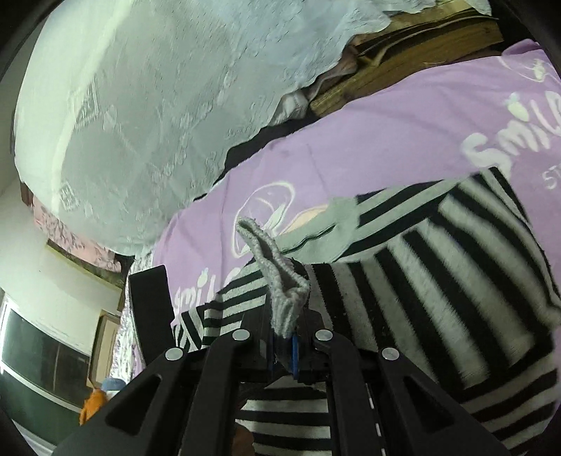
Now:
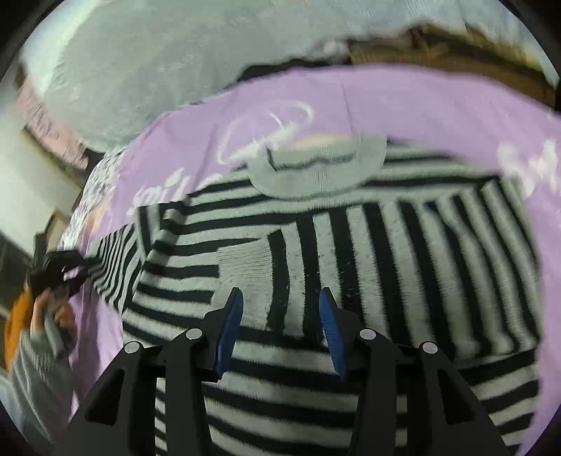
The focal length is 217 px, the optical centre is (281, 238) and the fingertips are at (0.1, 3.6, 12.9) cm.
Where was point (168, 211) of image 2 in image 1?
[206, 311]
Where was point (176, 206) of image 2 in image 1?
[212, 306]
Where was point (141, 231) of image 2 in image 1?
[188, 331]
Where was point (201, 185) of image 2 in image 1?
[226, 281]
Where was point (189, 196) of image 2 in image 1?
[219, 293]
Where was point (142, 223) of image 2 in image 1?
[188, 324]
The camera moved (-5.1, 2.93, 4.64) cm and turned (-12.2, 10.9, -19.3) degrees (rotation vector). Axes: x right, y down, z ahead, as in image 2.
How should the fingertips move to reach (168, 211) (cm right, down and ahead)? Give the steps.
Match in image 1: (206, 311)
Lens distortion: too large to triangulate
Depth ~ 25.1 cm
Right of the camera ~ -14.7 cm
Down from the camera ~ -3.5 cm
From the fingertips = (right, down, depth) - fingertips = (-14.7, -3.5, 25.1) - (0.1, 3.6, 12.9) = (-14.8, -7.1, 12.2) cm
Would closing now pinch that exact spot? no
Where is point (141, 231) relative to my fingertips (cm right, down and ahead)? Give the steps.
Match in image 1: (188, 331)
Lens distortion: too large to triangulate
Depth ~ 23.4 cm
Right of the camera ~ -17.9 cm
Down from the camera ~ -0.9 cm
From the fingertips = (right, down, depth) - fingertips = (-17.9, -0.9, 23.4) - (0.1, 3.6, 12.9) = (-18.0, -4.5, 10.5) cm
Would closing now pinch that exact spot? no
